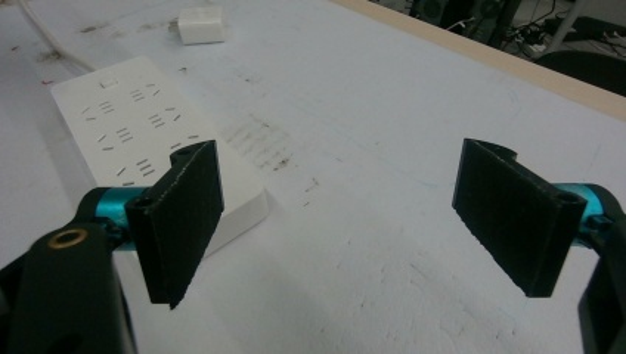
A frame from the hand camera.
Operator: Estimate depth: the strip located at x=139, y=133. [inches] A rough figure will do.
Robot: 10
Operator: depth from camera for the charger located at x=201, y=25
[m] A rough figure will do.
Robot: 0.37
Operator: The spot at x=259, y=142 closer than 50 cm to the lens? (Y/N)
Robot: Y.
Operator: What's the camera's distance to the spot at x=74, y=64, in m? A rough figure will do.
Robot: 0.36
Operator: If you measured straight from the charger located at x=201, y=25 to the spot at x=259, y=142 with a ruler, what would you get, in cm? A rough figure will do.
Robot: 19
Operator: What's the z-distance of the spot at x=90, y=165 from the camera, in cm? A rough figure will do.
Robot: 22
